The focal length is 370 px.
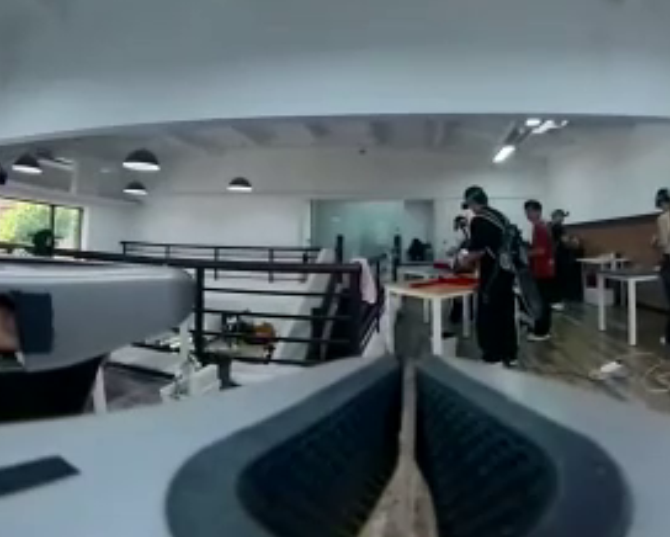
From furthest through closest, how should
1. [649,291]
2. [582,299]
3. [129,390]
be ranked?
[582,299] > [649,291] > [129,390]

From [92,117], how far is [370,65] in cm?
283.9

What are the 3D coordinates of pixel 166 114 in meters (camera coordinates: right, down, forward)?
(-1.584, -1.313, 3.133)

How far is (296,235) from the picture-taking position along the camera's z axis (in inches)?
236.07

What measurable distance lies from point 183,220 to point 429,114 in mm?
5050

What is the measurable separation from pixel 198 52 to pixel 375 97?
1.75 m

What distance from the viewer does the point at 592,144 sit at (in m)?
4.96

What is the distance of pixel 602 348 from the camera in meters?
3.38

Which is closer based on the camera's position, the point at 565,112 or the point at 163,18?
the point at 565,112

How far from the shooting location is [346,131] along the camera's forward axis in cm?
522.7

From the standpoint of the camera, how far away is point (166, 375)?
3.16 metres

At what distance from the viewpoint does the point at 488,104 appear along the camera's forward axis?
2546 mm

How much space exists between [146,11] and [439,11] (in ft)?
9.69

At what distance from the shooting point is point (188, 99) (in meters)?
3.08

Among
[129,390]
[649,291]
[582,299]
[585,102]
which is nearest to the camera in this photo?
[585,102]

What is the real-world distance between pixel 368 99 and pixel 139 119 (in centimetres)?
217.0

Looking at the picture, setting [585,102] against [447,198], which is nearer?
[585,102]

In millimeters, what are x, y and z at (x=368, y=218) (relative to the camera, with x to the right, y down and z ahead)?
(523, -798, 5936)

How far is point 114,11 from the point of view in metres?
3.19

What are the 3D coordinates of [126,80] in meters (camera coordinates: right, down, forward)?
(-2.127, -1.708, 3.213)

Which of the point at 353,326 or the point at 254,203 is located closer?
the point at 353,326

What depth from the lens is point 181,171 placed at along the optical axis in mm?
6268

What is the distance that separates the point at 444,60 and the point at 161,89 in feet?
8.53
